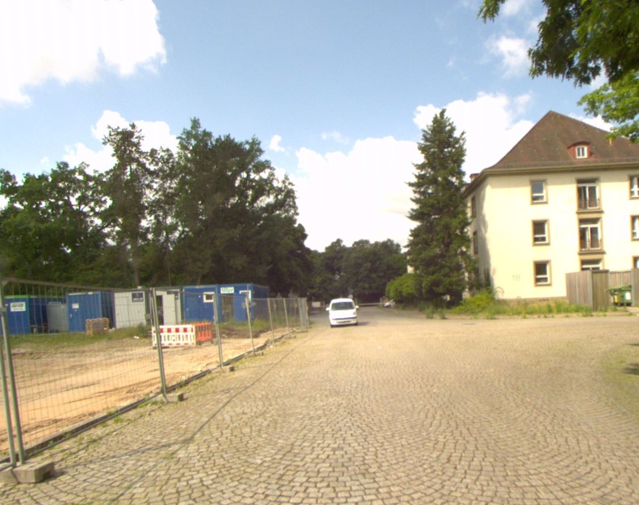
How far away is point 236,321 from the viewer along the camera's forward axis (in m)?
28.7

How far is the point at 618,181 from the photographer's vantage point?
36551 mm

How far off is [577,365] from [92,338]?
26281 mm

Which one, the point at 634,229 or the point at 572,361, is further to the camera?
the point at 634,229

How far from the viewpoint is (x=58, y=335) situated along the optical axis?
28.5 meters

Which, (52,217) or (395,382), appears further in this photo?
(52,217)

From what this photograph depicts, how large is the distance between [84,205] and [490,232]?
56605mm

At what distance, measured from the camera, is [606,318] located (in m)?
22.7

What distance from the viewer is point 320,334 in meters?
23.3

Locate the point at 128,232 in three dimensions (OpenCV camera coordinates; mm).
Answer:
(-21781, -2041, 53732)

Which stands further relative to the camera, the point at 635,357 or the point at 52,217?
the point at 52,217

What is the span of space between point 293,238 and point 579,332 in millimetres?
61853

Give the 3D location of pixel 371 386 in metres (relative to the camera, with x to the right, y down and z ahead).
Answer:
(1.04, 2.57, 8.16)

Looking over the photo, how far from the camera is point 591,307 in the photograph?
2457 centimetres

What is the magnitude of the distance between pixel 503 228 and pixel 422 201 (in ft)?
23.8

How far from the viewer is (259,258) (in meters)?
59.9

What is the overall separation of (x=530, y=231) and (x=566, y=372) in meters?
31.4

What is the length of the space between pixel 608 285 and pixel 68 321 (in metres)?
36.2

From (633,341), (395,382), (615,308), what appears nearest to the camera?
(395,382)

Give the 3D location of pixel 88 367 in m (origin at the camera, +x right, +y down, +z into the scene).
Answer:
(-8.87, 4.54, 17.52)

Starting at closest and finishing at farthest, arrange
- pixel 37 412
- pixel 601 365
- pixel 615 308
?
pixel 601 365 < pixel 37 412 < pixel 615 308

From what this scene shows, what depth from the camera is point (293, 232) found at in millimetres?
76723

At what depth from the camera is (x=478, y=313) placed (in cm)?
3223
